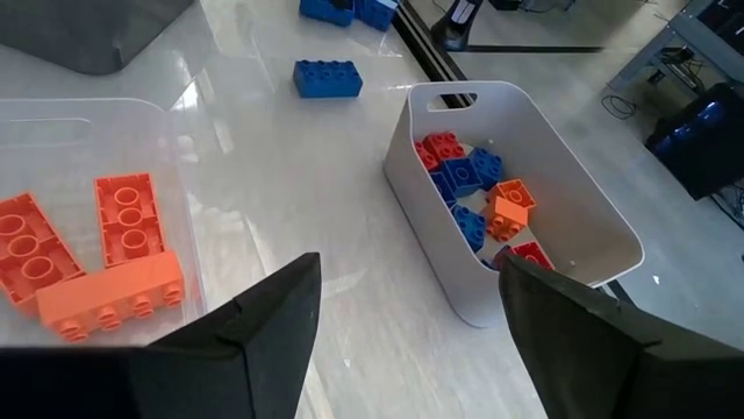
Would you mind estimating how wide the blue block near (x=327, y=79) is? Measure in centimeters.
3.6 centimeters
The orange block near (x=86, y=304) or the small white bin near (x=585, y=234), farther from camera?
the small white bin
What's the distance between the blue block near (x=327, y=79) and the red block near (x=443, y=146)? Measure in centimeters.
13.2 centimeters
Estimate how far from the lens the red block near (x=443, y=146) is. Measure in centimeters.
36.5 centimeters
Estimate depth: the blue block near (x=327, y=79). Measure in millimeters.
374 millimeters
